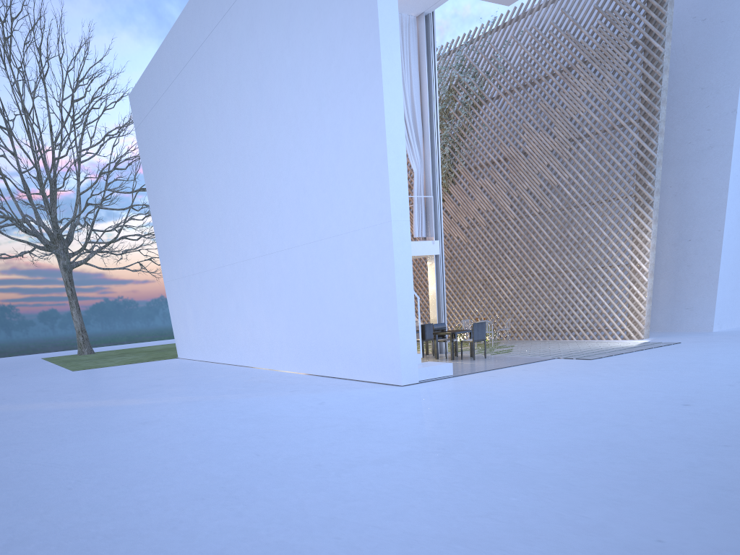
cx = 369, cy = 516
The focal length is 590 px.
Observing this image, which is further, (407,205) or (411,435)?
(407,205)

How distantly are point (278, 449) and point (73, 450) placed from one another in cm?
154

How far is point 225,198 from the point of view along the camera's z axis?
780 cm

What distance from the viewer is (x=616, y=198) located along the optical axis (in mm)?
7396

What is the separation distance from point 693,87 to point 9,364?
49.1ft

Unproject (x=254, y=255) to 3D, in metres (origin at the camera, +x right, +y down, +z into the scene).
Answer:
(-1.45, -3.29, 7.49)

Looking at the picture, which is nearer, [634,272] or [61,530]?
[61,530]

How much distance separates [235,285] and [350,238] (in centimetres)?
322

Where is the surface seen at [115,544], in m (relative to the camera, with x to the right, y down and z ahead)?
(-0.97, 0.11, 2.26)

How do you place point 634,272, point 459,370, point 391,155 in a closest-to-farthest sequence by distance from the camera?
point 391,155, point 459,370, point 634,272

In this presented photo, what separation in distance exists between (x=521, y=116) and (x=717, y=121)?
7.82 feet

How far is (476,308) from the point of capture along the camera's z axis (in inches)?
373

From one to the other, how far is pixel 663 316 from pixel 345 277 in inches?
197

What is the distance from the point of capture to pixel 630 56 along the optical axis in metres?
6.78

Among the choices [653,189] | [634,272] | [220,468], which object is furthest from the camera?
[634,272]

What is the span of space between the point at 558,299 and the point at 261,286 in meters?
4.10

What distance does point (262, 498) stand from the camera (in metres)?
2.65

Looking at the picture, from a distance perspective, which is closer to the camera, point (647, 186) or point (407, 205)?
point (407, 205)

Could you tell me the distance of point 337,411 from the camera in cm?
457

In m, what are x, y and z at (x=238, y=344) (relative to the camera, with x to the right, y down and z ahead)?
(-1.93, -2.53, 8.73)

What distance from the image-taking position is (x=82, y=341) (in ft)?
52.3

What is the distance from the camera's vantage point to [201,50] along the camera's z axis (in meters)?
7.31

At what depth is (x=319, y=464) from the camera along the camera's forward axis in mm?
3123
